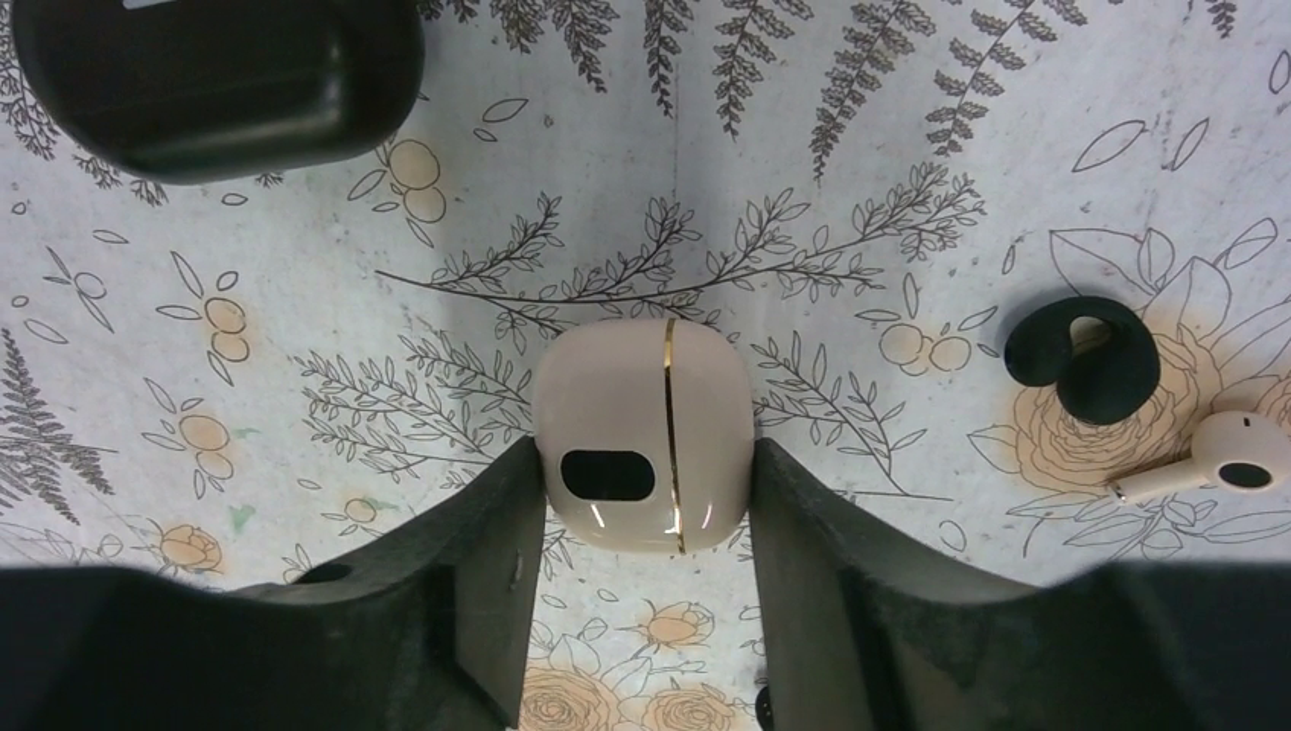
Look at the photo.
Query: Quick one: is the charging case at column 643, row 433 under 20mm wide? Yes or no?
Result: No
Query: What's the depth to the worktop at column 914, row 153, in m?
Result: Depth: 0.120m.
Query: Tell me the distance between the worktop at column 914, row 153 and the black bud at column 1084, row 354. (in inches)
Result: Roughly 2.1in.
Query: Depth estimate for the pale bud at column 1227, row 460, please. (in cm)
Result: 12.7cm from the camera.
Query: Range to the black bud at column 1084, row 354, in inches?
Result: The depth is 5.1in.
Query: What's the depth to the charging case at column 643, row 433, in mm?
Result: I'd estimate 125mm.
